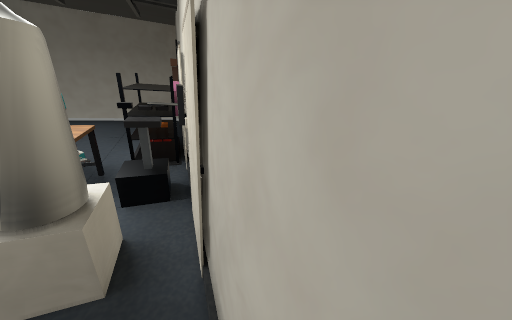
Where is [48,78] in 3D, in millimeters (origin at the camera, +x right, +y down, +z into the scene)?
(-1257, -494, 1179)

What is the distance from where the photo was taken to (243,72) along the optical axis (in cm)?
52.9

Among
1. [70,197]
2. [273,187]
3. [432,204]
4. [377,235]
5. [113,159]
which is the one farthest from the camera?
[113,159]

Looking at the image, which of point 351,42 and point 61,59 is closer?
point 351,42

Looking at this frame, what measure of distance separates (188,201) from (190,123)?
1531mm

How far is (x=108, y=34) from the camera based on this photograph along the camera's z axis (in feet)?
20.67

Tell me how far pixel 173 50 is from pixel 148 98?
199.2cm

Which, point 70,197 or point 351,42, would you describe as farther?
point 70,197

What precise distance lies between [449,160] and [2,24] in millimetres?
1741

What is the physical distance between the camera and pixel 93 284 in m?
1.49

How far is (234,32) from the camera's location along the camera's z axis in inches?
22.74

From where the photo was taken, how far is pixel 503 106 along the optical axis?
0.11 m

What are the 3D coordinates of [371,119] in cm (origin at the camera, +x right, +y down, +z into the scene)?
(11.3, -4.0, 19.1)

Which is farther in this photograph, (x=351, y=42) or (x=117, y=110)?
(x=117, y=110)

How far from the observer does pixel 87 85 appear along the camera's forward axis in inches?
259.47

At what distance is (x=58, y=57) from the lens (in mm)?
6086

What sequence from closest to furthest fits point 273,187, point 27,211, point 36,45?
point 273,187 < point 36,45 < point 27,211

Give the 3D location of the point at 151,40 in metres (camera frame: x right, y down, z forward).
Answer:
(-3.625, -4.145, 6.750)

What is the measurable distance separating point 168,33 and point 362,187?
8.62m

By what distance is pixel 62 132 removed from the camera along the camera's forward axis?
128.7cm

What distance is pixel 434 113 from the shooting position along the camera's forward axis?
14.4 centimetres

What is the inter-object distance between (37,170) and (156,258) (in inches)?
48.48

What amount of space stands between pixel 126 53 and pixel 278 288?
860.0cm
